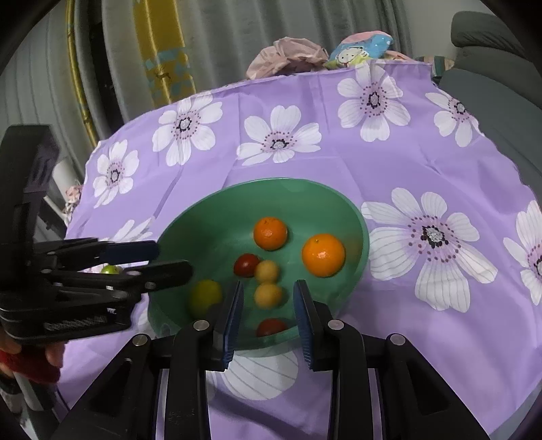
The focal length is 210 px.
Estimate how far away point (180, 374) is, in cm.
4.9
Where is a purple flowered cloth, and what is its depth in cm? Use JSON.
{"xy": [337, 121], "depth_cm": 52.0}
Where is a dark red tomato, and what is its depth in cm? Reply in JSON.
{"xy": [245, 265], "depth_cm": 22.7}
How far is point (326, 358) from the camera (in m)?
0.07
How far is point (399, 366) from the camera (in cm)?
5.0
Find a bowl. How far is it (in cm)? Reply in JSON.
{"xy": [211, 233], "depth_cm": 26.4}
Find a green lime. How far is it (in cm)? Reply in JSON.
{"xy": [206, 293], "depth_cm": 19.6}
